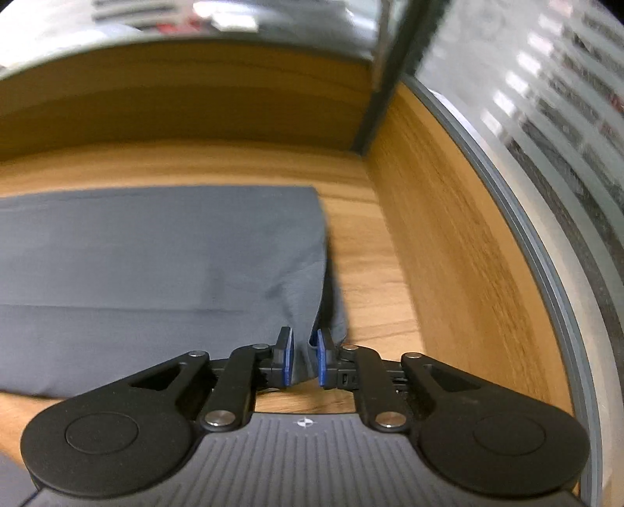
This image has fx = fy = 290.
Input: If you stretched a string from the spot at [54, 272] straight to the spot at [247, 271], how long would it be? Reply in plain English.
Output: As the crow flies, the spot at [54, 272] to the spot at [247, 271] is 18.7 centimeters.
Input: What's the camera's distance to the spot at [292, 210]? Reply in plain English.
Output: From the lens, the spot at [292, 210] is about 29.1 centimeters away.
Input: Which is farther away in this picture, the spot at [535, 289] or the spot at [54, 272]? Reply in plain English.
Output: Given the spot at [535, 289] and the spot at [54, 272], the farther one from the lens is the spot at [54, 272].
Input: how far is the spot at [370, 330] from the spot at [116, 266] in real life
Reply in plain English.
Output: distance from the spot at [116, 266] to the spot at [370, 330] is roughly 22.9 centimeters
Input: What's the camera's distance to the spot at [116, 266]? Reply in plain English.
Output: From where the picture was taken, the spot at [116, 266] is about 21.8 centimeters away.
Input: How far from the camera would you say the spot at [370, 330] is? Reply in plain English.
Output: From the look of it, the spot at [370, 330] is 24.8 centimeters from the camera.
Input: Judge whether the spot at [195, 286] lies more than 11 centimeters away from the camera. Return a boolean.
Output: True
